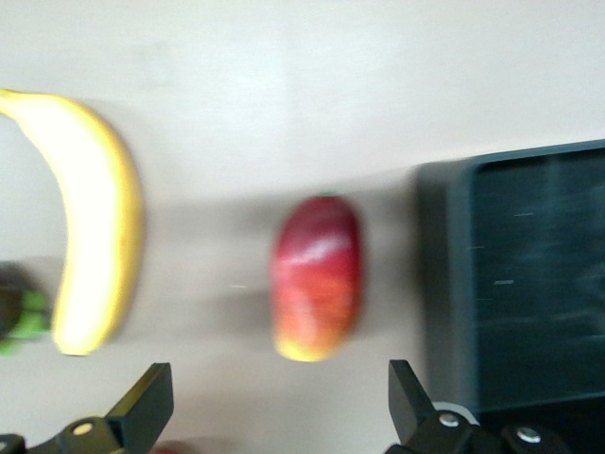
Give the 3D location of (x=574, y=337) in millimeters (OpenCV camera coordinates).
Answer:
(228, 90, 308)

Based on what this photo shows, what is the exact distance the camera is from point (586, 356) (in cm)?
31.2

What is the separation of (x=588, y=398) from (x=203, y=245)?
0.356 meters

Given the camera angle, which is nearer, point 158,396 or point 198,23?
point 158,396

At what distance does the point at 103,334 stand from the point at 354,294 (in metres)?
0.184

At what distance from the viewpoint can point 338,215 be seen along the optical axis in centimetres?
23.2

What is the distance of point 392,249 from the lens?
11.26 inches

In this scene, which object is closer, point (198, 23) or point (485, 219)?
point (198, 23)

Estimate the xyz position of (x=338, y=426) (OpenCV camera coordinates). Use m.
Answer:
(0.029, 0.171, 0.320)

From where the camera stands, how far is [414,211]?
27.5cm

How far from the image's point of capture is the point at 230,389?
12.06 inches

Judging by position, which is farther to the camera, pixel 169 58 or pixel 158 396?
pixel 169 58

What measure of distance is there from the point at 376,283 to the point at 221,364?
0.470 feet

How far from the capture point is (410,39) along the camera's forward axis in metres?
0.252

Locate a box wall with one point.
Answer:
(444, 284)

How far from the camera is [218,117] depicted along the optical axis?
0.850 feet

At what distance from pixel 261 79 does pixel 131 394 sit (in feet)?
0.687

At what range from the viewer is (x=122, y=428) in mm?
112
